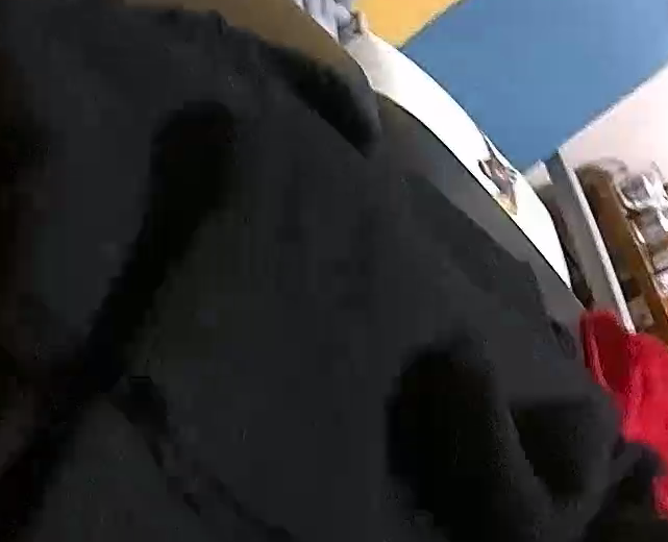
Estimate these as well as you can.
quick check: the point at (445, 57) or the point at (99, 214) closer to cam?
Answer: the point at (99, 214)
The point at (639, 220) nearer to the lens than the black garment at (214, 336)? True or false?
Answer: false
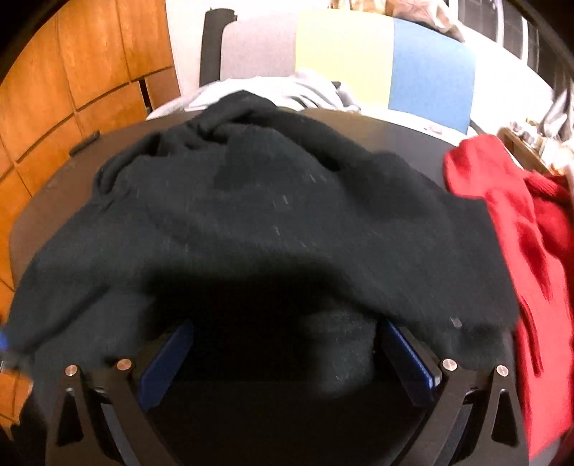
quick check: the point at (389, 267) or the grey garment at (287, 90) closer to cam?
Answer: the point at (389, 267)
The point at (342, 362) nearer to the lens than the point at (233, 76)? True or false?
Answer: true
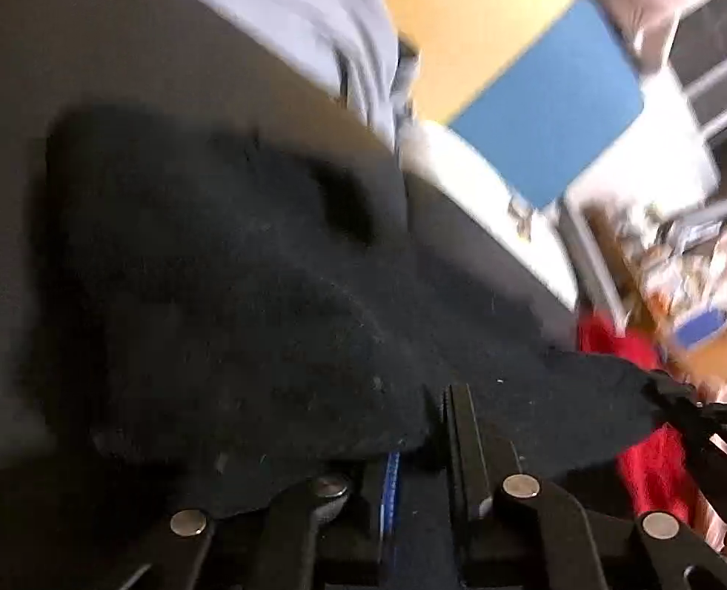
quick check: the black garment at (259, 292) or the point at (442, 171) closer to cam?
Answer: the black garment at (259, 292)
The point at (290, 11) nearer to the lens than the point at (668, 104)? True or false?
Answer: true
